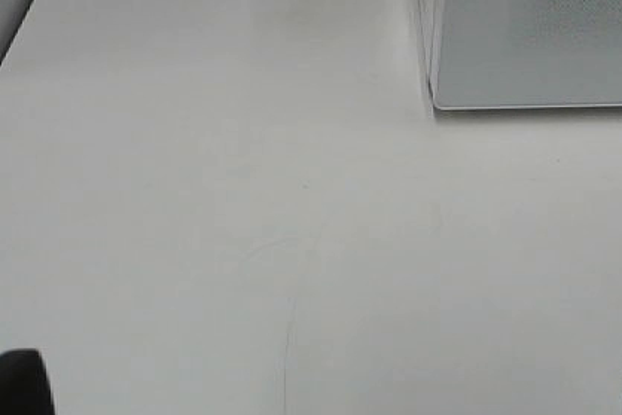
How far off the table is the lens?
The camera is at 36 centimeters.
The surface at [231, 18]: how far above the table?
Its height is 0 centimeters.
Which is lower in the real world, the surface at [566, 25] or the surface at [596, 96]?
The surface at [596, 96] is lower.
